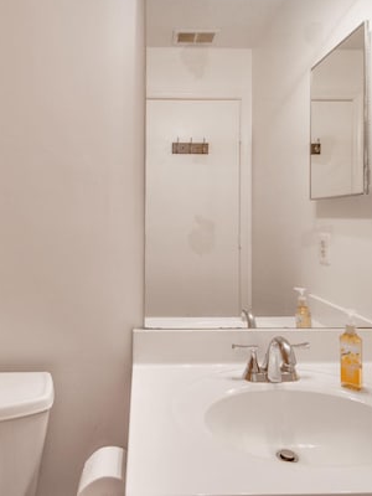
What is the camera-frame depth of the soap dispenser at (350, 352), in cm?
100.7
